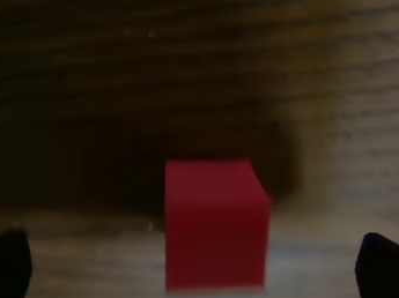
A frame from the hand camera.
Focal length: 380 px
gap fingertips the red cube at <215, 222> (millimeters) = 13
